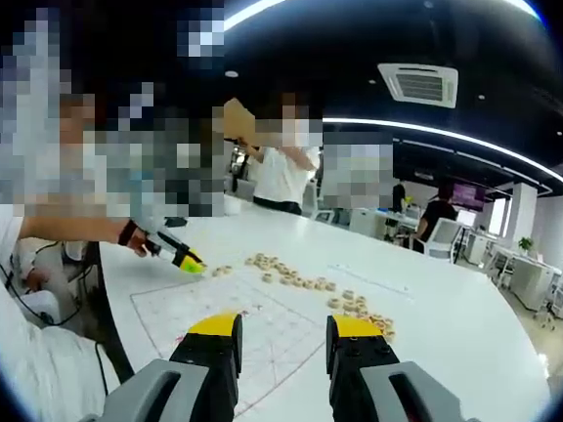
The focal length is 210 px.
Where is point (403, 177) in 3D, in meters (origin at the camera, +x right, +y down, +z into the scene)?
(3.252, -0.932, 4.785)

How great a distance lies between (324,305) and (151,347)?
1.090 feet

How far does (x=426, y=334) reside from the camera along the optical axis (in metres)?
0.28

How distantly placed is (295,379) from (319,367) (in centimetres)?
4.2

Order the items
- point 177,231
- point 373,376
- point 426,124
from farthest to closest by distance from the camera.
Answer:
point 426,124 > point 177,231 > point 373,376

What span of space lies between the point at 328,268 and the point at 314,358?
1.211 feet

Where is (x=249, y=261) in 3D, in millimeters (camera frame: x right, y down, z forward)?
(-88, 139, 553)

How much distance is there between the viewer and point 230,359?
0.06 m

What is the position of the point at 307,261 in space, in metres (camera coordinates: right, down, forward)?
(0.081, 0.156, 0.624)

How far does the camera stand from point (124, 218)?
12.73 inches

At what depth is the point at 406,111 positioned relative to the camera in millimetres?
2802

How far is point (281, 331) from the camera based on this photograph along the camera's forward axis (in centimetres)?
29.3

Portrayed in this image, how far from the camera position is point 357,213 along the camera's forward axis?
3.30 meters

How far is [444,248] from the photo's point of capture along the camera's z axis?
1811 mm

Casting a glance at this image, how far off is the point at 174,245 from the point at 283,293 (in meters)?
0.25

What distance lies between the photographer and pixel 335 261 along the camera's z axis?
658mm

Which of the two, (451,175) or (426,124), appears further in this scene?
(451,175)

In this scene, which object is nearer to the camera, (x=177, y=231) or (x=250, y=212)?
(x=177, y=231)

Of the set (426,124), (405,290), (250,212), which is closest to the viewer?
(405,290)

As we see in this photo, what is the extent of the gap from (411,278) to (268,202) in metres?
1.11

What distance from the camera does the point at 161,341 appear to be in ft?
0.69

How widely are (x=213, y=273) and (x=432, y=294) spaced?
24.35 inches

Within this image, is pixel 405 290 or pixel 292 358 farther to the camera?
pixel 405 290
